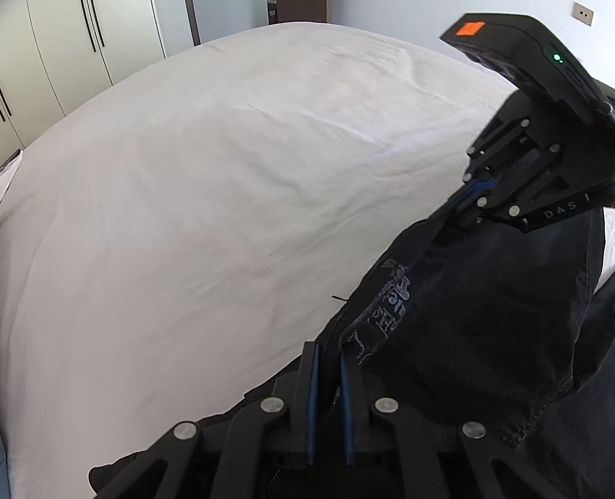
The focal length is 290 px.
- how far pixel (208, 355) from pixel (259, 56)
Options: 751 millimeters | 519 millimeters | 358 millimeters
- 751 millimeters
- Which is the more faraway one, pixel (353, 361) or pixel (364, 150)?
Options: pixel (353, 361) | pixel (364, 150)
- pixel (364, 150)
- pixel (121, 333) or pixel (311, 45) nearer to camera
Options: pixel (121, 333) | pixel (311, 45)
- pixel (121, 333)
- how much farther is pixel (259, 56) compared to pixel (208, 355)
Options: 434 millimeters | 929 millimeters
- 434 millimeters
